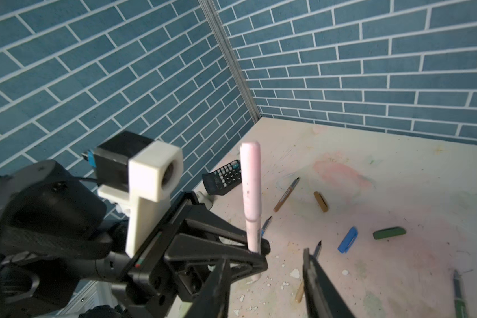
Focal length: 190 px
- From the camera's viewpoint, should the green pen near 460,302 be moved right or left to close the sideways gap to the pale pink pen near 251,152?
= left
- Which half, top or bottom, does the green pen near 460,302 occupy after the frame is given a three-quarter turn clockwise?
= top
